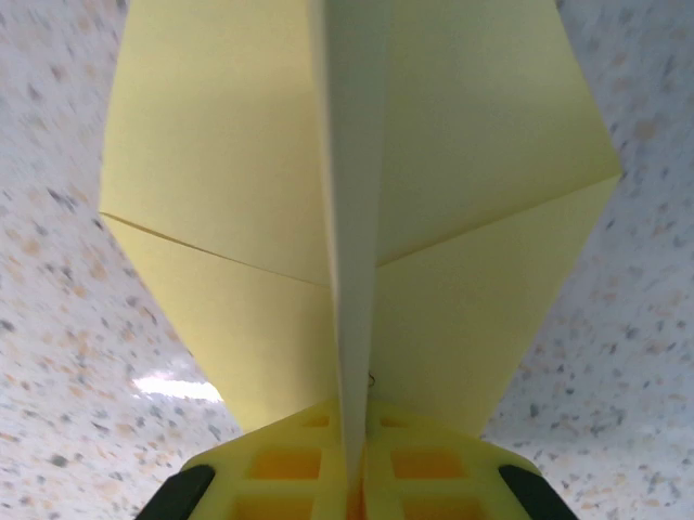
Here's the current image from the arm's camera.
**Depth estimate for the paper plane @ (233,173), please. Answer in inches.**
3.2 inches

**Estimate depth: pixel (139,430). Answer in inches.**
4.1 inches

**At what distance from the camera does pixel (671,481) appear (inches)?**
3.8 inches

